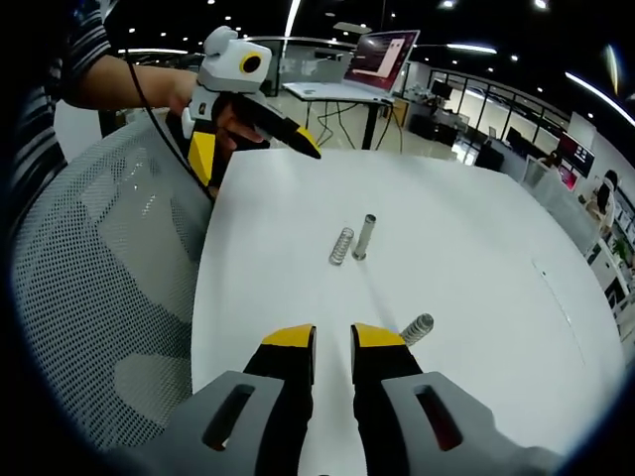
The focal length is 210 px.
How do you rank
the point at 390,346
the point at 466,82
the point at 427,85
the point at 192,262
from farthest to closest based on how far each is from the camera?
the point at 427,85 → the point at 466,82 → the point at 192,262 → the point at 390,346

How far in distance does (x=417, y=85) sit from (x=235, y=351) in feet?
18.88

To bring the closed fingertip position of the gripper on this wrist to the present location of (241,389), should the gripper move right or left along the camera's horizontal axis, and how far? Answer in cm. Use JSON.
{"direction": "left", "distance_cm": 3.2}

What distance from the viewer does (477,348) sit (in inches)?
6.32

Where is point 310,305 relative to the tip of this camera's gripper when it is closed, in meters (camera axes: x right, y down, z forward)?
(-0.019, 0.006, 0.068)

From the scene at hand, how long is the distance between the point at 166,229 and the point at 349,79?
0.76m

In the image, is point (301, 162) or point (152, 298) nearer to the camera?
point (152, 298)

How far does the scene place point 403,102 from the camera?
12.786 feet

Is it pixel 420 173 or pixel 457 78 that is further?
pixel 457 78

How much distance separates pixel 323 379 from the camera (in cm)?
14.2

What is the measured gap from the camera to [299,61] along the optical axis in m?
4.00

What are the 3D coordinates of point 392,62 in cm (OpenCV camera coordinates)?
(19.0, -49.2, 42.7)

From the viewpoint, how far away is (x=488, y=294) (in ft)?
0.72

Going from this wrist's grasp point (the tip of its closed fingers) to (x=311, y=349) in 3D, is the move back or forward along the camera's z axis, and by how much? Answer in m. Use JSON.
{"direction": "back", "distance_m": 0.043}

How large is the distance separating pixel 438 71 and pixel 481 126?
1940mm

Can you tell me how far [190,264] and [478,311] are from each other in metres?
0.36

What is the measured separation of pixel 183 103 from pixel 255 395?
0.939 ft

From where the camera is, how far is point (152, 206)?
6.86 inches

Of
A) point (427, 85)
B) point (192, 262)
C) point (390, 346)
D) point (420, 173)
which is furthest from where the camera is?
point (427, 85)

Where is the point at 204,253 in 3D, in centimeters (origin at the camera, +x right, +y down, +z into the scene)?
(-14.6, 2.2, 22.3)

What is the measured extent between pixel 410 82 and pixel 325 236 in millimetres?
5985

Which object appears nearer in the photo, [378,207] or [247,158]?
[378,207]

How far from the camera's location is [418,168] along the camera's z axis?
507 mm

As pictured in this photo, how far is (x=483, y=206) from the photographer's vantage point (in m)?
0.41

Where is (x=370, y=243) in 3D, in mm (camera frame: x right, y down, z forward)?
(58, 11, 269)

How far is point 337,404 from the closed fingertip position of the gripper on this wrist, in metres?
0.07

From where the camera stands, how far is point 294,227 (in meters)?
0.28
